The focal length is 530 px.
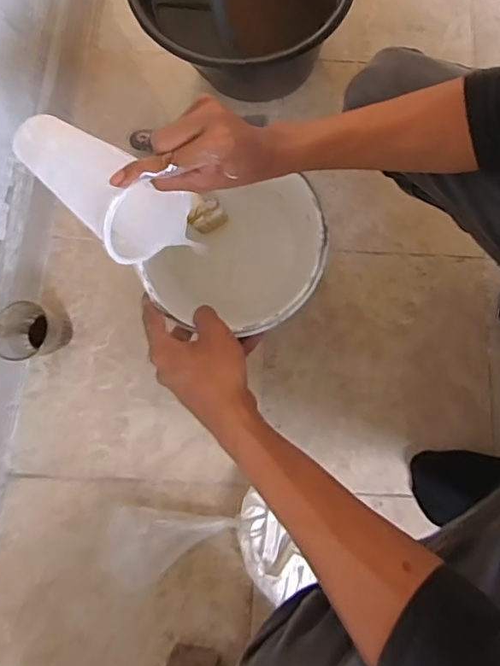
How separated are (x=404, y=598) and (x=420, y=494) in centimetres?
37.7

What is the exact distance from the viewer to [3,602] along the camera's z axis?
73.5cm

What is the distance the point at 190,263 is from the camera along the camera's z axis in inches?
24.88

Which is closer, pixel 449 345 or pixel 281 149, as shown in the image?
pixel 281 149

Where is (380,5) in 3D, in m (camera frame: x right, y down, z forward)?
(0.206, -0.513, 0.693)

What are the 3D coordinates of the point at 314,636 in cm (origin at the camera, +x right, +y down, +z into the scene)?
(5.0, 18.0, 40.3)

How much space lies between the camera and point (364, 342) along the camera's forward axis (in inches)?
27.65

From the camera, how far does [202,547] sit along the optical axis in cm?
72.4

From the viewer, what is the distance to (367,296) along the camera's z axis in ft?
2.279

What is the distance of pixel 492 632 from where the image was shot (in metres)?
0.347

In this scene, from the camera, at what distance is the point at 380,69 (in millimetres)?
450

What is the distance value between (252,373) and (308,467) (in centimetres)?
32.8

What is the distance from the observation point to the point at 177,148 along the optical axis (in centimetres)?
38.7

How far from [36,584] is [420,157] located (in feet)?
2.096

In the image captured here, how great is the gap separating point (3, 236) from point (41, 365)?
172 millimetres

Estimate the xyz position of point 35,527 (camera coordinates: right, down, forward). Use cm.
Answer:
(-23.5, 19.6, 73.6)

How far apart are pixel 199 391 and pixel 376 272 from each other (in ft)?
1.178

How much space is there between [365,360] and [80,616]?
42.9 centimetres

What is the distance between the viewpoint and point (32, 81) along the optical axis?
2.190 feet
